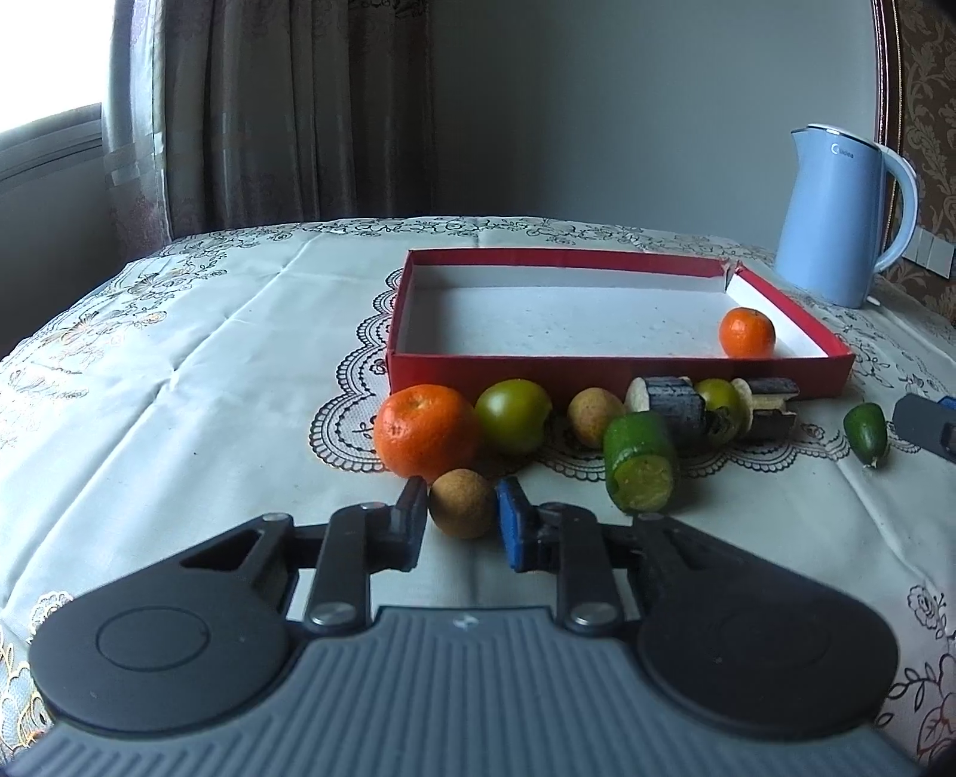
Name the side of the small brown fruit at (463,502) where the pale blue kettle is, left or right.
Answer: Right
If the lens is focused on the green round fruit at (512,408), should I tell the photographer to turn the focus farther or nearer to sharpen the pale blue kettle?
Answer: Farther
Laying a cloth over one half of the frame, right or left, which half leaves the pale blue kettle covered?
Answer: Right
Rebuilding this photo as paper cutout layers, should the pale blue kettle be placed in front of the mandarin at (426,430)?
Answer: No
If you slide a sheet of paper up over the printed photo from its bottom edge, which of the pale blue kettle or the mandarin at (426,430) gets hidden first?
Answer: The mandarin
